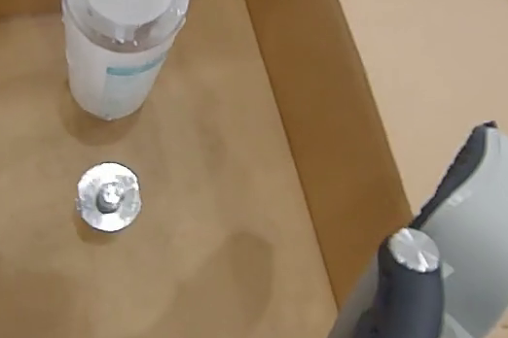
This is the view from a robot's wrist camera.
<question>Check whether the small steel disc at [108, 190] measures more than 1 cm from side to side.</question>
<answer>yes</answer>
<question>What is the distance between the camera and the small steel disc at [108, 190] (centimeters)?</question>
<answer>21.3 cm</answer>
